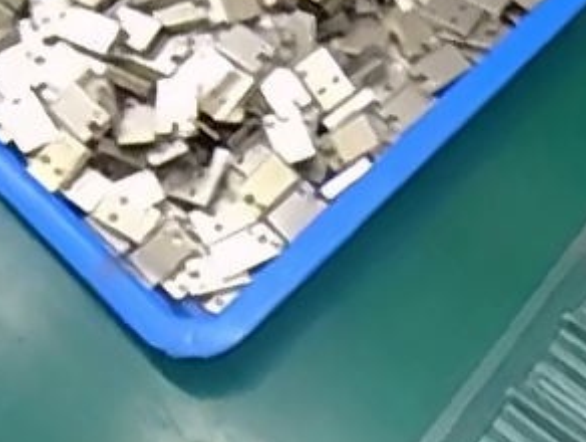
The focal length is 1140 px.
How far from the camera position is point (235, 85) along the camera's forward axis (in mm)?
352

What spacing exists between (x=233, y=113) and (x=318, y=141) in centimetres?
2.9

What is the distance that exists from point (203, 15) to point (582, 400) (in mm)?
164

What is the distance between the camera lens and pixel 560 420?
0.33 meters

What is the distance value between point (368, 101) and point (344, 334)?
7.4 centimetres

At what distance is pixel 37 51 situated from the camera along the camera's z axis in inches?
14.18

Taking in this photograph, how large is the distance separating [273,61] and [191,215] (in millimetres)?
55

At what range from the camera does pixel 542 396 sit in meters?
0.34

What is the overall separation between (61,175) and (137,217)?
27 mm

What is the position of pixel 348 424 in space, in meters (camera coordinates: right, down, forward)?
(0.017, 0.062, 0.361)

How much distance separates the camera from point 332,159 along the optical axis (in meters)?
0.36

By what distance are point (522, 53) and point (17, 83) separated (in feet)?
0.53

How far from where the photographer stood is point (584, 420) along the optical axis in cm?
33.3

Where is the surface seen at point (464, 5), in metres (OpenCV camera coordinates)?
(0.056, -0.071, 0.370)

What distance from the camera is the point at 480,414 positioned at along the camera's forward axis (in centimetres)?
33.3

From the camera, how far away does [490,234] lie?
359mm

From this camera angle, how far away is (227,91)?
35.1 centimetres

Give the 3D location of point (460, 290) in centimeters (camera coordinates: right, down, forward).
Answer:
(5.2, 2.1, 35.9)
